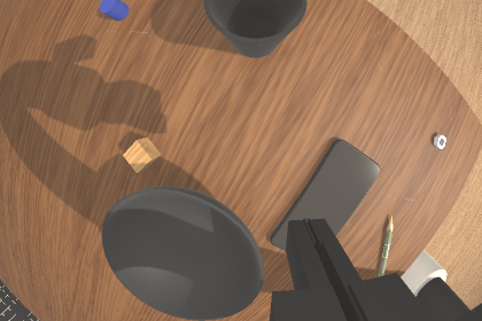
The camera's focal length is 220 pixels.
Looking down the gripper's axis, how far ahead of the tips is the phone? Tell me briefly.

Roughly 5.0 inches.

Looking down the gripper's axis, how far ahead of the tips is the cube near <141, 154>? Tell me briefly.

Roughly 4.5 inches.

Looking down the gripper's axis, how far ahead of the tips is the pencil? Tell me briefly.

Roughly 4.9 inches.

Looking down the gripper's axis, how far ahead of the tips is the cylinder? Tell me briefly.

Roughly 4.5 inches.

Looking down the gripper's axis, how far ahead of the tips is the nut? Tell me briefly.

Roughly 5.2 inches.

